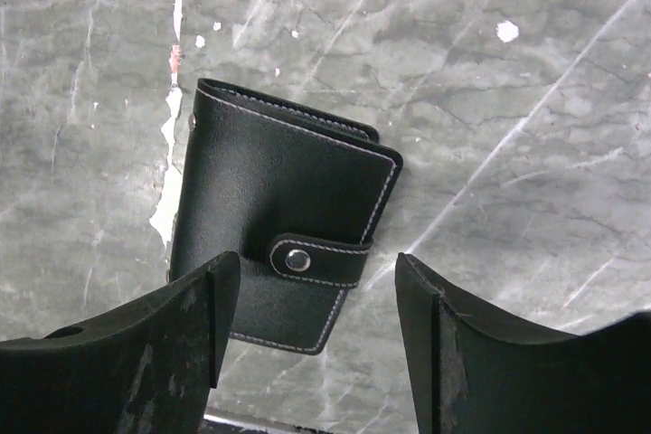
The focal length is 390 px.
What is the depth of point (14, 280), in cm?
19.9
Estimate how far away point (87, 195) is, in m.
0.18
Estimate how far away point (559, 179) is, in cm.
15.9
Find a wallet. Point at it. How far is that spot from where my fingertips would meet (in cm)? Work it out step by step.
Where the fingertips would meet: at (316, 264), depth ≈ 14.9 cm
Wallet: at (291, 172), depth ≈ 14.7 cm
Ahead = object depth - fingertip depth = 14.7 - 14.9 = -0.2 cm
Right of the fingertips ≈ -0.9 cm
Down from the fingertips ≈ -3.5 cm
Distance = √(ahead² + right² + down²) = √((-0.2)² + (-0.9)² + (-3.5)²) = 3.6 cm
